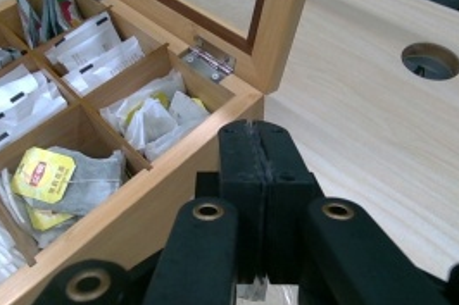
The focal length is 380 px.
### Which side of the image centre is crowded by the yellow tag at 45,169, right or left?
left

### Suppose a toy car drives from the yellow tag at 45,169 straight to the photo's left side. Does it have to cross the middle of the photo?
no

